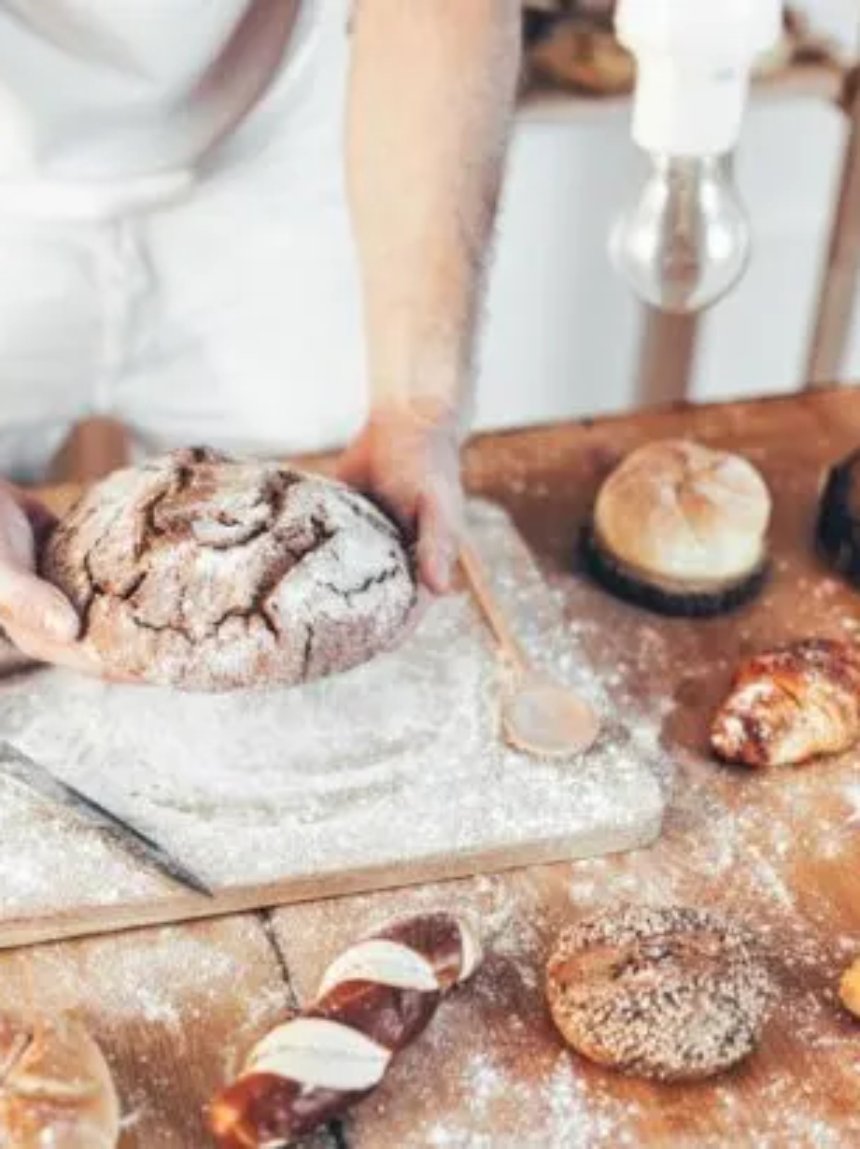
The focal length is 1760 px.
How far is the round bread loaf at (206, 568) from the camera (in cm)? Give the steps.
Edges: (38, 564), (414, 564)
Actual size parallel to the image plane ≈ 25.8 cm
Apparent size = 414 − 38 = 376 px
Depth = focal length × actual size ÷ apparent size = 1760 × 25.8 ÷ 376 = 120.8 cm
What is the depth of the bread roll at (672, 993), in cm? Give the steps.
Edges: (543, 993), (774, 993)
Actual size parallel to the image plane ≈ 13.8 cm
Apparent size = 774 − 543 = 231 px
Depth = focal length × actual size ÷ apparent size = 1760 × 13.8 ÷ 231 = 105.1 cm
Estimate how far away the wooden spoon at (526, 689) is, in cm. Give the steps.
Edges: (456, 561), (594, 745)
Actual size parallel to the image plane ≈ 16.8 cm
Apparent size = √((594 − 456)² + (745 − 561)²) = 230 px
Depth = focal length × actual size ÷ apparent size = 1760 × 16.8 ÷ 230 = 128.6 cm
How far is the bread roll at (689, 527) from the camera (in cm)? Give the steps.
Edges: (586, 527), (770, 527)
Actual size parallel to the image plane ≈ 15.0 cm
Apparent size = 770 − 586 = 184 px
Depth = focal length × actual size ÷ apparent size = 1760 × 15.0 ÷ 184 = 143.5 cm
